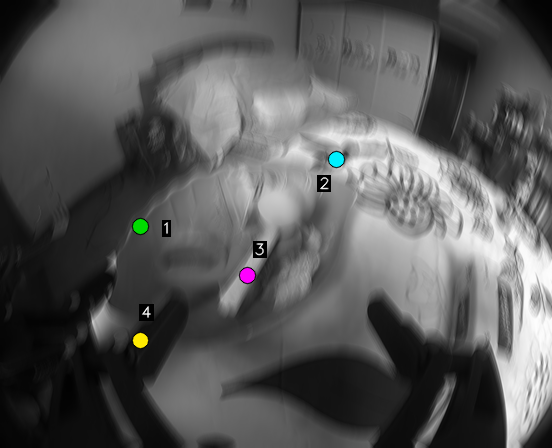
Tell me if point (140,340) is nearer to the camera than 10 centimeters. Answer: Yes
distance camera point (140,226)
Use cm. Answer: 17.6 centimeters
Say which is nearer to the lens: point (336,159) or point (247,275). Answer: Point (247,275)
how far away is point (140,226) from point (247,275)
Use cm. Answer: 12.6 centimeters
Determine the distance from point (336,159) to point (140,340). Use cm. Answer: 34.3 centimeters
